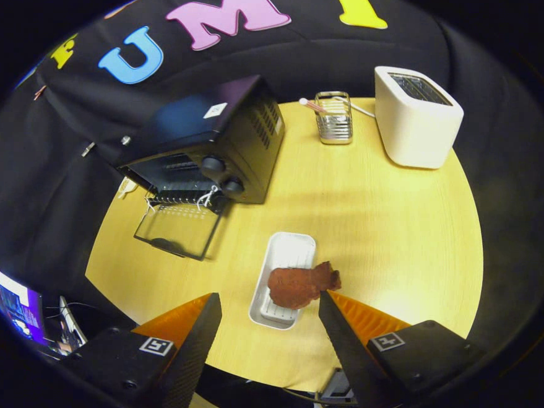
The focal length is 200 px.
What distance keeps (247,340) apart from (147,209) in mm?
486

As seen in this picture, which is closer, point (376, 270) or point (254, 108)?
point (376, 270)

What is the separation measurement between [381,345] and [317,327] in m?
0.236

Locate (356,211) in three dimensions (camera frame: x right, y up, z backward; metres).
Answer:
(0.144, -0.013, -0.323)

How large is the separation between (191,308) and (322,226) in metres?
0.264

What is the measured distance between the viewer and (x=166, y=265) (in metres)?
0.405

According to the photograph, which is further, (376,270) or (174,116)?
(174,116)

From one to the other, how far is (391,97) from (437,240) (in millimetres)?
268

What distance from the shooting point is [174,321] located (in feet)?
0.288

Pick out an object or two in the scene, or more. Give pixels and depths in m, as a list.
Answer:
- toaster oven (212, 150): 0.259 m
- food (301, 284): 0.234 m

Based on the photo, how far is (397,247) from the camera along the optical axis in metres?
0.266

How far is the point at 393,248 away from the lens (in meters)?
0.267

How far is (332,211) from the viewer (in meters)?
0.340

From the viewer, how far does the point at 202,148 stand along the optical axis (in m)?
0.257

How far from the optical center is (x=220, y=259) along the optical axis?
367 millimetres

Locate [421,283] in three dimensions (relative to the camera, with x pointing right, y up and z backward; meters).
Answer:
(0.228, -0.134, -0.221)

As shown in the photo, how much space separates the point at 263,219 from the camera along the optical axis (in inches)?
14.91
